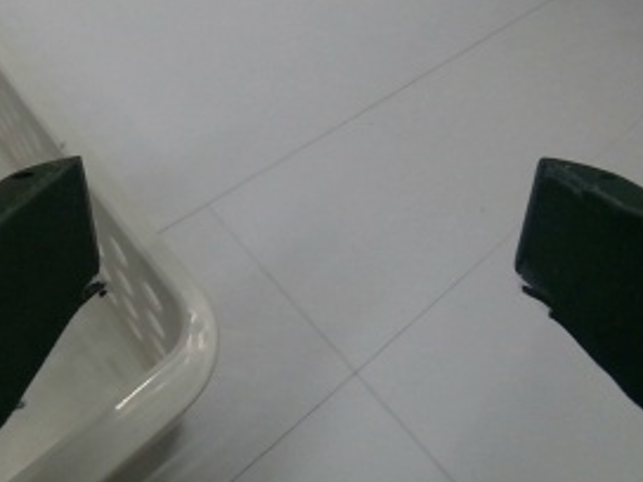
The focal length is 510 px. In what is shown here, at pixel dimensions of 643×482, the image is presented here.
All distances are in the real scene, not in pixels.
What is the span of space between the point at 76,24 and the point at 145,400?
0.246 metres

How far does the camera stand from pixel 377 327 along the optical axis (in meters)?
0.203

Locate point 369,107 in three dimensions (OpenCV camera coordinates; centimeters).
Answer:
(2.4, -6.9, 26.7)

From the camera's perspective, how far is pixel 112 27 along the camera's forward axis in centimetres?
26.7

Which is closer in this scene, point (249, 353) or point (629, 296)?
point (629, 296)

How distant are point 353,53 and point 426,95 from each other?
0.048 m

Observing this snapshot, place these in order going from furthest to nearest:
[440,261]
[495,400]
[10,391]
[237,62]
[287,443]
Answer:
[237,62] → [440,261] → [495,400] → [287,443] → [10,391]

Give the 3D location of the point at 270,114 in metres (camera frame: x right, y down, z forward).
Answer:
(-0.026, -0.063, 0.252)

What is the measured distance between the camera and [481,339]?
21.0 cm

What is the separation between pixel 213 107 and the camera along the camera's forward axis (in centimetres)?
24.8

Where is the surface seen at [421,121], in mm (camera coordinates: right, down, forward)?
(51, -61, 268)

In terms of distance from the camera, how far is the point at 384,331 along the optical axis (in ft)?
0.666

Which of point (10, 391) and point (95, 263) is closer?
point (10, 391)

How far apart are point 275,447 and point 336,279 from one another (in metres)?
0.069

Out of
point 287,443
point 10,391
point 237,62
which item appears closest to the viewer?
point 10,391

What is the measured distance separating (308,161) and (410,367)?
10.2cm

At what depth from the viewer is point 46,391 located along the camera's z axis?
0.166 meters

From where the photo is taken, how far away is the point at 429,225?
23.4 cm

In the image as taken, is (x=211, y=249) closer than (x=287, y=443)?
No

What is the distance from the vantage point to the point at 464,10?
1.068 feet

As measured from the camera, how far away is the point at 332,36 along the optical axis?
0.954 feet

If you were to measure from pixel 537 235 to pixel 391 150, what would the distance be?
165 mm

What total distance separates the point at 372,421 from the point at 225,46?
8.03 inches
